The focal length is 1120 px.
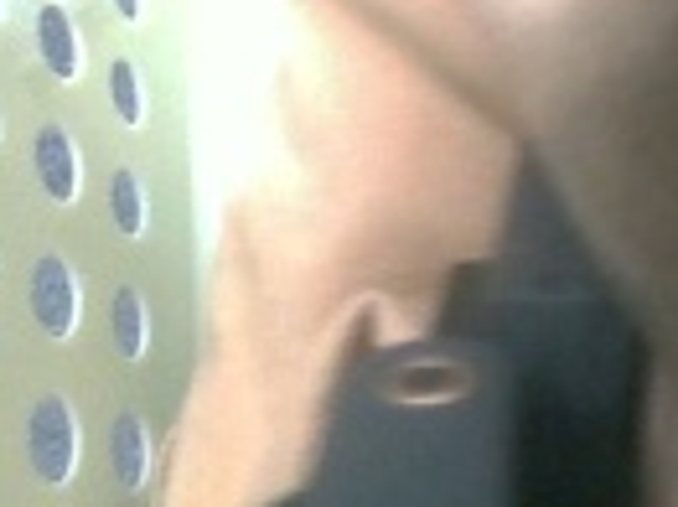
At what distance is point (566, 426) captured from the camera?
0.253ft

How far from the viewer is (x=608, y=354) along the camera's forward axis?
0.078 metres

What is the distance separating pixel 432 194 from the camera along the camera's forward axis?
0.108 metres

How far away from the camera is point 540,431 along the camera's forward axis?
0.253ft

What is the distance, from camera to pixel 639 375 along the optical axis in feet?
0.255

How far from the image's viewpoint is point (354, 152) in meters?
0.113
